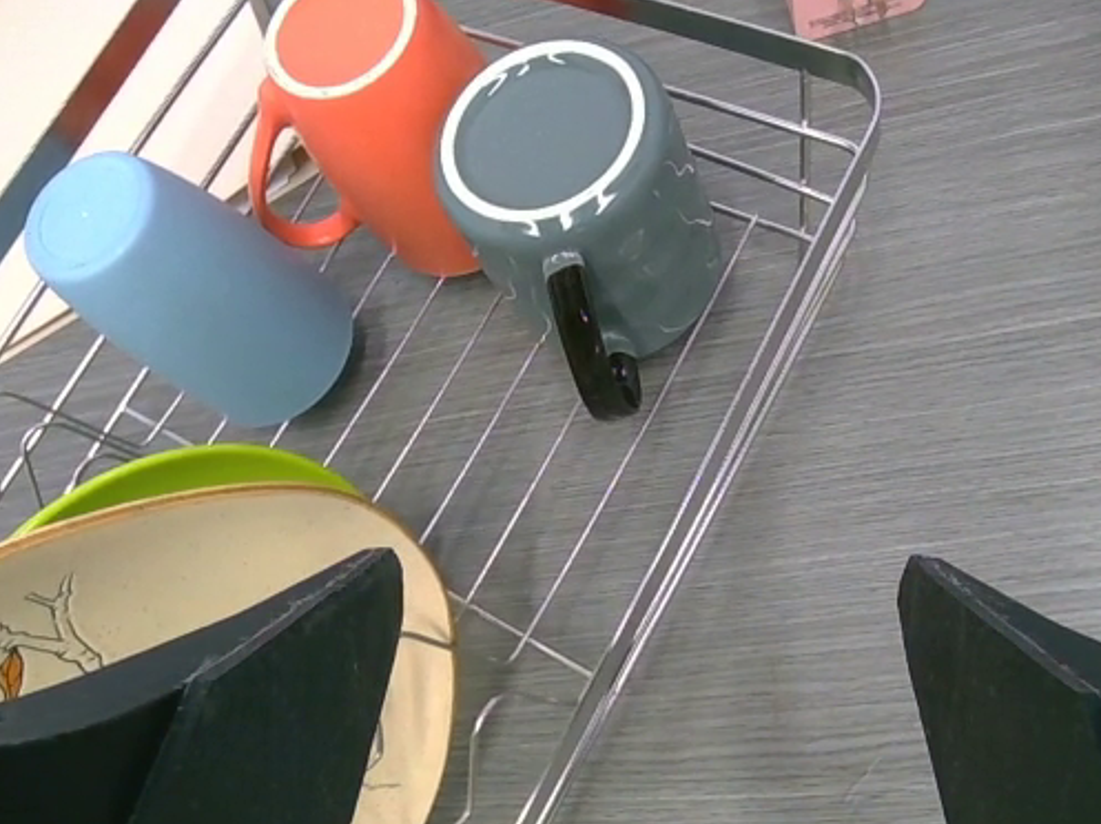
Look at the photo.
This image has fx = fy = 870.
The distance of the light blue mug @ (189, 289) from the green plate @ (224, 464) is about 7 centimeters.
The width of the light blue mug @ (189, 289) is 6 centimeters.
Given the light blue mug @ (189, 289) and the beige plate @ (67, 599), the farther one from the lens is the light blue mug.
